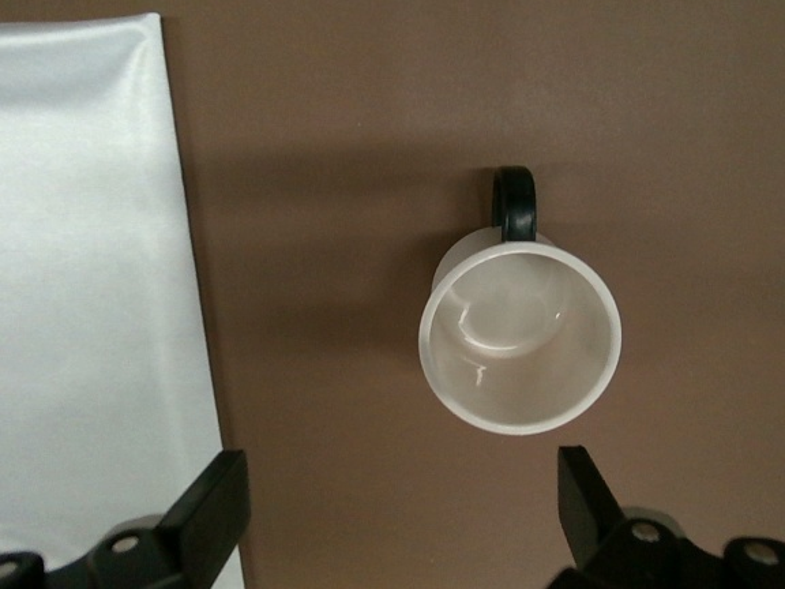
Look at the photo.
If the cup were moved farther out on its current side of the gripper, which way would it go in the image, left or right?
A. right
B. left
A
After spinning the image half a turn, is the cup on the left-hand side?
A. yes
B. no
A
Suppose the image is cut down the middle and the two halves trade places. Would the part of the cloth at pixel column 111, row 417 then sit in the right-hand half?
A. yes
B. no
A
